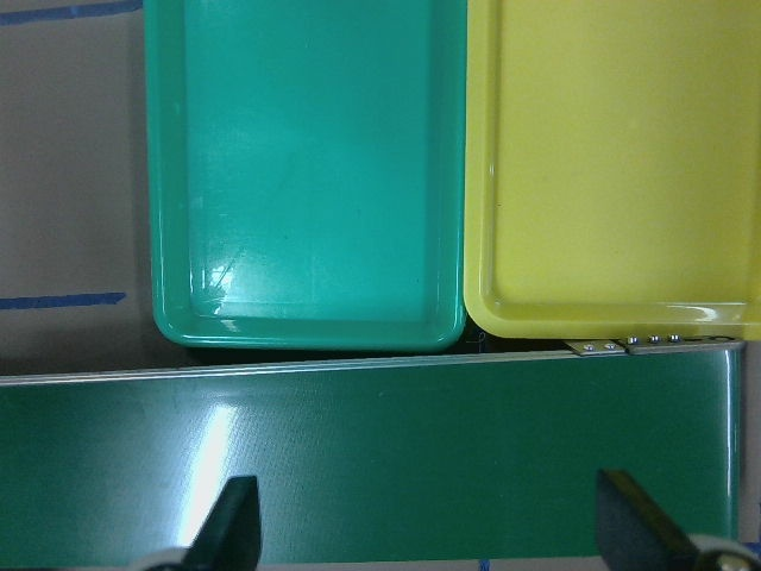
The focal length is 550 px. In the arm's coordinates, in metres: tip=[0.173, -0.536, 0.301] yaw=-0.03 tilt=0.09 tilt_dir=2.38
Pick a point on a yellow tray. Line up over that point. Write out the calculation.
Yellow tray: at (614, 181)
Going straight down, the gripper lands at: (422, 339)
Error right in the picture ≈ 0.154 m
Error up in the picture ≈ 0.122 m
Picture right, in the arm's axes = (cos(yaw), sin(yaw)) = (cos(-0.03), sin(-0.03)) = (1.000, -0.030)
Picture up, in the arm's axes = (-sin(yaw), cos(yaw)) = (0.030, 1.000)
Move = error right · picture right + error up · picture up = 0.154 · (1.000, -0.030) + 0.122 · (0.030, 1.000) = (0.158, 0.117) m
Goal = tip + move = (0.173, -0.536) + (0.158, 0.117) = (0.331, -0.419) m
Length of the move = √(0.158² + 0.117²) = 0.197 m
Lined up already (within 0.02 m)? 0.197 ≥ 0.02, so no
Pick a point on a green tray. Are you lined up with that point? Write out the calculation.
Green tray: at (307, 118)
Going straight down, the gripper lands at: (422, 339)
Error right in the picture ≈ -0.090 m
Error up in the picture ≈ 0.179 m
Picture right, in the arm's axes = (cos(yaw), sin(yaw)) = (cos(-0.03), sin(-0.03)) = (1.000, -0.030)
Picture up, in the arm's axes = (-sin(yaw), cos(yaw)) = (0.030, 1.000)
Move = error right · picture right + error up · picture up = -0.090 · (1.000, -0.030) + 0.179 · (0.030, 1.000) = (-0.085, 0.182) m
Goal = tip + move = (0.173, -0.536) + (-0.085, 0.182) = (0.088, -0.354) m
Length of the move = √((-0.085)² + 0.182²) = 0.201 m
Lined up (within 0.02 m)? 0.201 ≥ 0.02, so no
